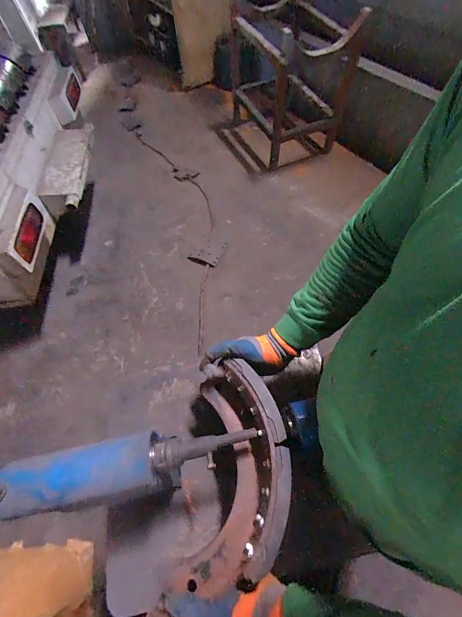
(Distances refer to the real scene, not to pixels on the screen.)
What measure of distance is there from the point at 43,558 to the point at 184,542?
0.868 meters

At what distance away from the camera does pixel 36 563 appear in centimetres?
96.1

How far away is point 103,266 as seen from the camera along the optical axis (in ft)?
5.347

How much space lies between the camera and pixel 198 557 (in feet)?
1.341

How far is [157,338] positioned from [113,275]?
19.98 inches

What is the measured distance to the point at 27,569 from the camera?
0.932m

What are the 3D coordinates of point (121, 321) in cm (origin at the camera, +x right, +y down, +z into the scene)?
(-58.4, 6.9, 153.6)

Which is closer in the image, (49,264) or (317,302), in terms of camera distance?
(317,302)

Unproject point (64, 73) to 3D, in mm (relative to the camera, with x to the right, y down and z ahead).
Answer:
(-888, -1252, 1533)

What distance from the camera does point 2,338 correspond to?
1.323 meters

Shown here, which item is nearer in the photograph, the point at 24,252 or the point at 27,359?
the point at 24,252

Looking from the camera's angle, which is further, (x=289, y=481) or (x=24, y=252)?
(x=24, y=252)

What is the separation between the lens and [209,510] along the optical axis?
1.703 ft

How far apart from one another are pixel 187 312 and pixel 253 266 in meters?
0.459

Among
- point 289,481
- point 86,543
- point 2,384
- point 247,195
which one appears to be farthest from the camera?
point 247,195

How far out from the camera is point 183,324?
1449mm

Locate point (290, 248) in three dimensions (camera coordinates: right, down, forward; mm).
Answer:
(347, -352, 1676)

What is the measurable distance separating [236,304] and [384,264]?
3.716 ft

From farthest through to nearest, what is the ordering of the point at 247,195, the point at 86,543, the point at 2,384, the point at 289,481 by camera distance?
1. the point at 247,195
2. the point at 2,384
3. the point at 86,543
4. the point at 289,481

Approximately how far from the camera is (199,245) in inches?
65.85

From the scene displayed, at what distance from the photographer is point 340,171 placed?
5.999 ft

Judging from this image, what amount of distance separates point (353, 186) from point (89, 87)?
6.486 feet

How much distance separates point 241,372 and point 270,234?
4.588 feet
